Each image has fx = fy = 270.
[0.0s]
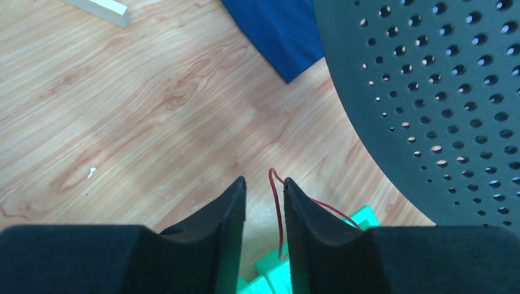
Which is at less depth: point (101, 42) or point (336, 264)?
Point (336, 264).

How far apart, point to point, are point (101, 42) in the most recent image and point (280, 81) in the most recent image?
21.3 cm.

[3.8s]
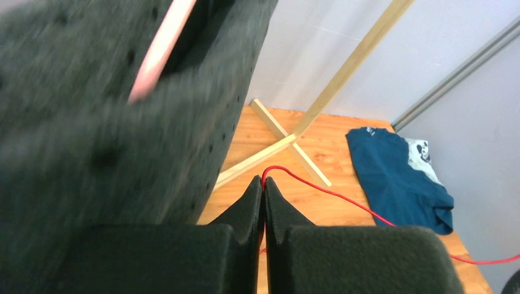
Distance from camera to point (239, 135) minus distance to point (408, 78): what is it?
-14.2 cm.

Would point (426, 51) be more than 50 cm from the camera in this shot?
Yes.

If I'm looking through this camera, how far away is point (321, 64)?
61.0 cm.

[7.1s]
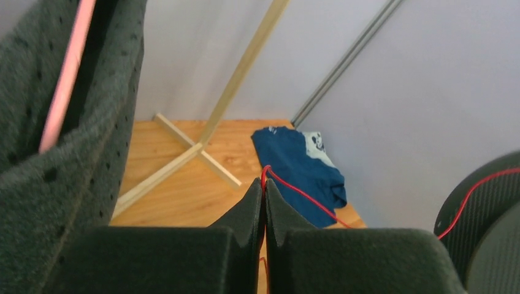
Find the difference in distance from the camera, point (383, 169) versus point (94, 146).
75.9 cm.

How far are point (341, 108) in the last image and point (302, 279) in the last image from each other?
95.3 cm.

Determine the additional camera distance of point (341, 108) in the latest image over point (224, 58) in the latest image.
29.7 cm.

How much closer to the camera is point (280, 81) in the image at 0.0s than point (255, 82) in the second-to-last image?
25.7 cm.

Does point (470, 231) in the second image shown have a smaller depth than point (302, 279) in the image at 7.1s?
No.

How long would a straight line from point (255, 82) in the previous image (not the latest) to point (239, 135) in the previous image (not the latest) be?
12.8 cm.

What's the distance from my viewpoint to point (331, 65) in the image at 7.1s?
89.5 cm.

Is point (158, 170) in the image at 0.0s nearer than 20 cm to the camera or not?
No.

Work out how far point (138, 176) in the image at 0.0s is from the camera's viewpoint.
26.8 cm.

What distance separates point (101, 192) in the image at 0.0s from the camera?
25.4 cm.

